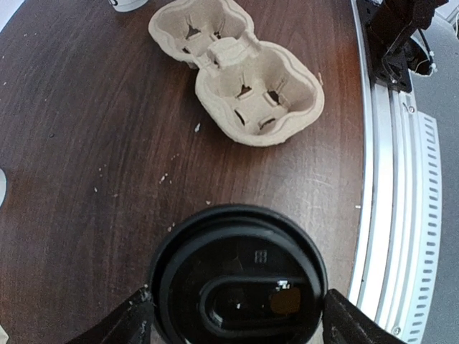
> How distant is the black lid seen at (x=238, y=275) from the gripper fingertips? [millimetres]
My estimate: 13 mm.
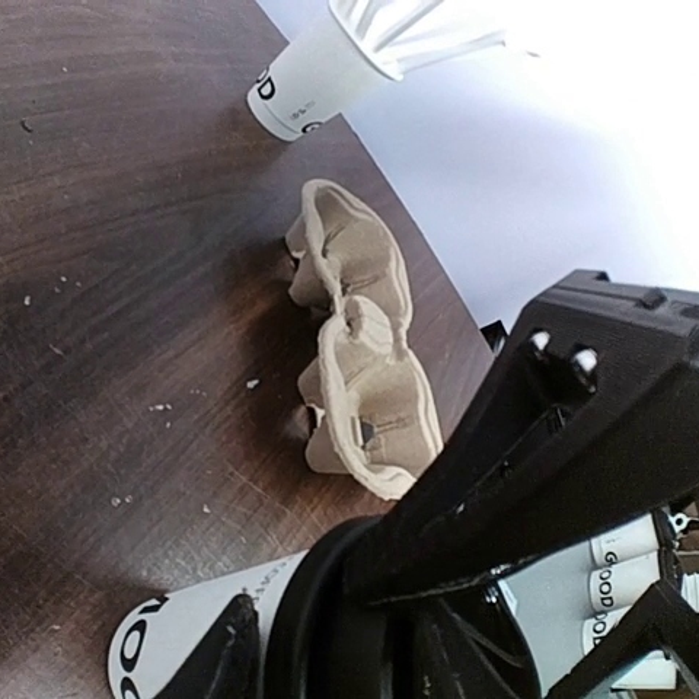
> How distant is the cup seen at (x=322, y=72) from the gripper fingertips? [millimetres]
My estimate: 364 mm.
